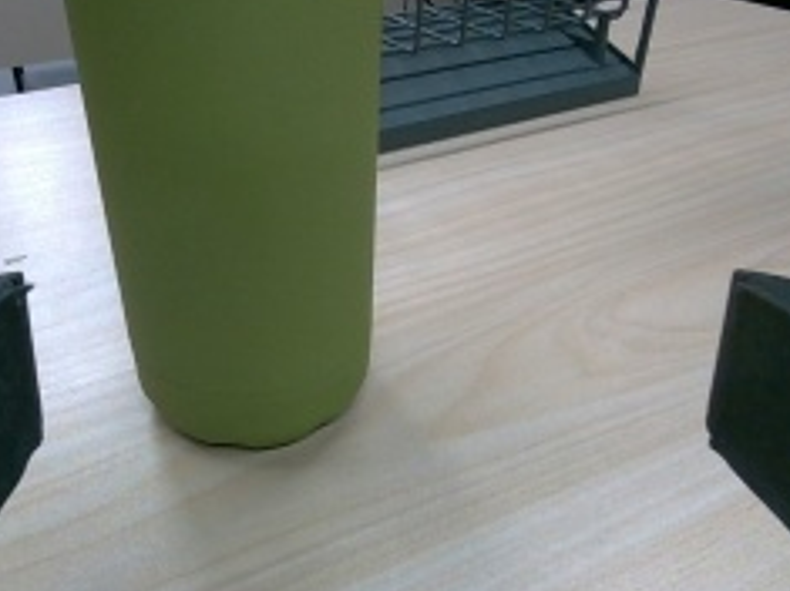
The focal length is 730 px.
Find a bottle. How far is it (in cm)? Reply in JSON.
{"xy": [226, 129], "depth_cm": 15.3}
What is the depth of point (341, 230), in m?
0.177
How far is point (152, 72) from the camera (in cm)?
14.7
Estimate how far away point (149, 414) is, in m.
0.215
